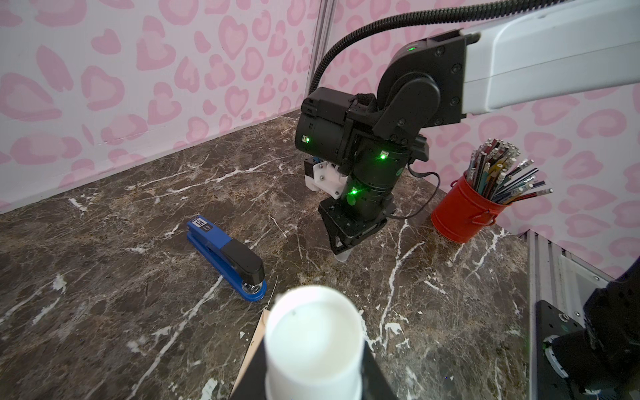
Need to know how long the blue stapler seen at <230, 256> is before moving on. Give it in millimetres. It's 152 mm long.
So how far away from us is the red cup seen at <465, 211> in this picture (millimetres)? Close to 435 mm.
